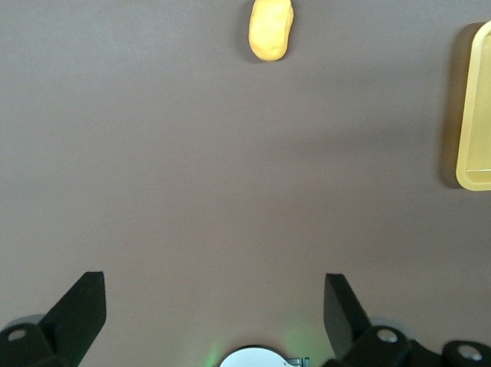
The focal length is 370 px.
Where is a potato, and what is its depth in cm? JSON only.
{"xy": [272, 11], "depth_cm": 50.2}
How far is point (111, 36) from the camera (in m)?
0.557
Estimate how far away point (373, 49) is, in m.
0.555
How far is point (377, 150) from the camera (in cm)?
59.4
